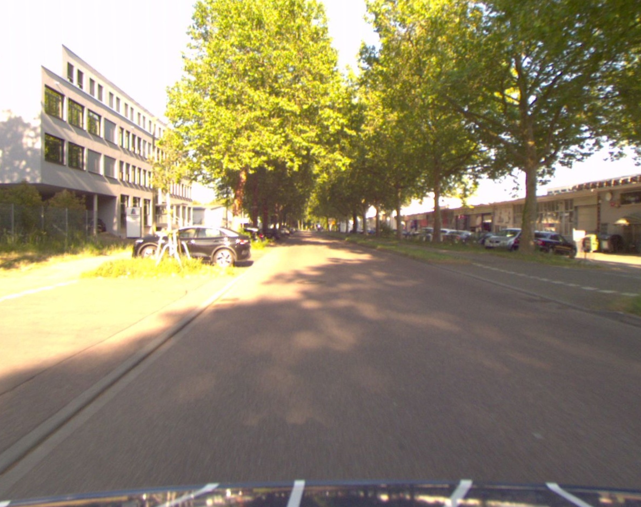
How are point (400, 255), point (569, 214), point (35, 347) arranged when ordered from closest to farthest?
point (35, 347) → point (400, 255) → point (569, 214)

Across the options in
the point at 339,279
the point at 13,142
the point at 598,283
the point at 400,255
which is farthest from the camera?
the point at 13,142

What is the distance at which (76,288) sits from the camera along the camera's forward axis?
13.0 meters

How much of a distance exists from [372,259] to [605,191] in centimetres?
3203

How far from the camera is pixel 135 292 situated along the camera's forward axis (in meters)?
12.4

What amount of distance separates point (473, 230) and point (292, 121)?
13.6 meters

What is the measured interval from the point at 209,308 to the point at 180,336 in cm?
254

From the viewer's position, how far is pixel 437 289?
418 inches

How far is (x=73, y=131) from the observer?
3662cm

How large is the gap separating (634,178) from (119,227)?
144ft

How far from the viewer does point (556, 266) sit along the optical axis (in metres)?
14.5

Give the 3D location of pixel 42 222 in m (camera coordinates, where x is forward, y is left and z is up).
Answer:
(23.60, 13.72, 1.55)

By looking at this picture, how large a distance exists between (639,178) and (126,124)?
146ft

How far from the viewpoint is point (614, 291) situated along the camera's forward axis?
9531mm

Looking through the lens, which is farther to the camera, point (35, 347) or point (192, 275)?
point (192, 275)

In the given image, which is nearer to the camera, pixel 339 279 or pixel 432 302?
pixel 432 302

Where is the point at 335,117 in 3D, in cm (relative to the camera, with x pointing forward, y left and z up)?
(2685, -75, 745)

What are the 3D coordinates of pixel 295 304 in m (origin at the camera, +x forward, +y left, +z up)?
(11.10, 0.60, -1.14)

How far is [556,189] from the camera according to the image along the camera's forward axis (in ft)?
162

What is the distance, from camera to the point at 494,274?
13.7 meters

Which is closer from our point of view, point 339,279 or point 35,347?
point 35,347

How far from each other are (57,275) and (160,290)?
4.79 meters

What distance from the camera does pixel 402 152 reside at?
40381 millimetres
